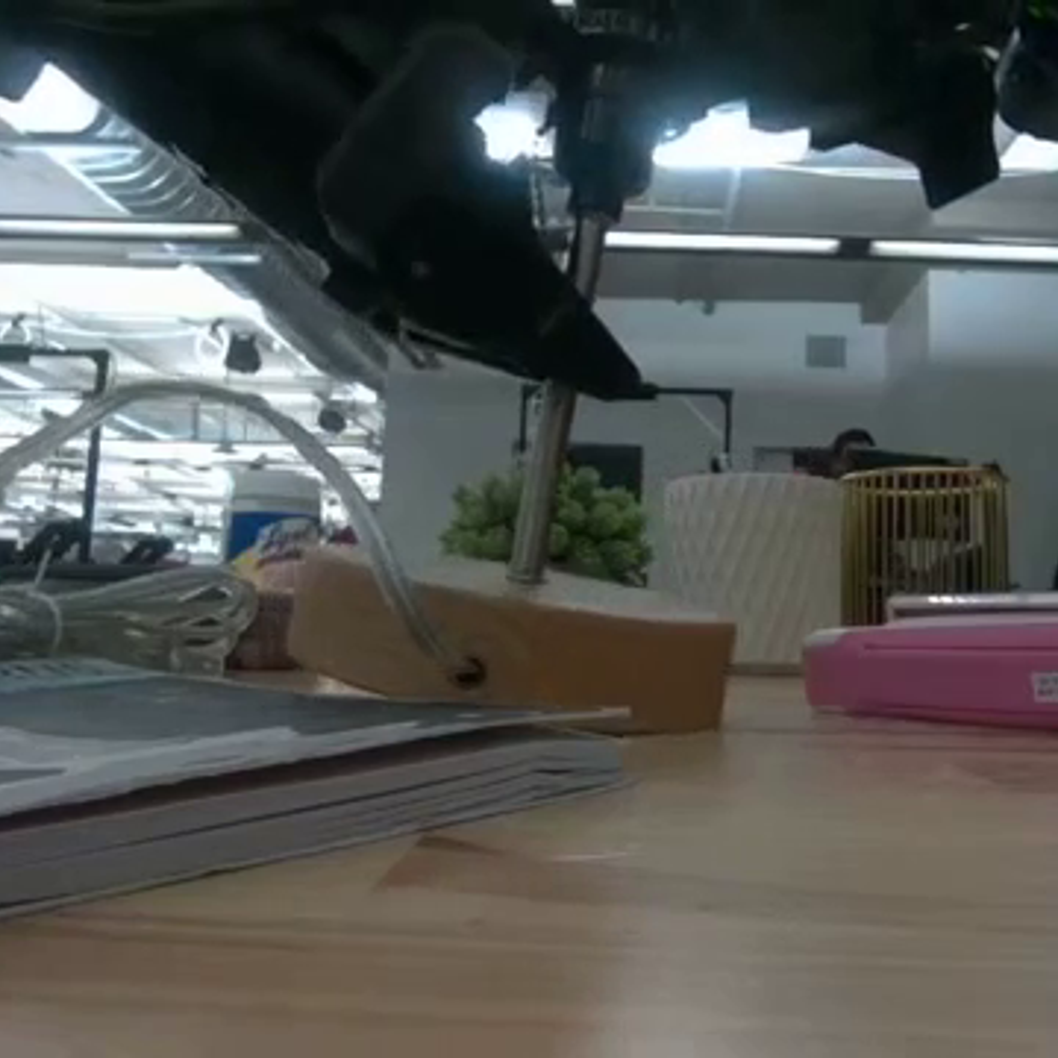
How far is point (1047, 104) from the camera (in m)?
0.424
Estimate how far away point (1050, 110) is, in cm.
42.7
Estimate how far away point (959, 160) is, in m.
0.438
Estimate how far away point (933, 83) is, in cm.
39.4
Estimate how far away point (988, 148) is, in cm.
42.8
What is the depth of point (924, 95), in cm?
39.5
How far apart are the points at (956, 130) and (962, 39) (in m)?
0.117
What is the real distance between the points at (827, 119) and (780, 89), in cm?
2.7
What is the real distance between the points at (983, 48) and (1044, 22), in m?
0.029
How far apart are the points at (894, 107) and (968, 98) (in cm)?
4.9
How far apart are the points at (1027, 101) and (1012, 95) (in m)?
0.009
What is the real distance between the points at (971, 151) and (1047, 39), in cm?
5.1
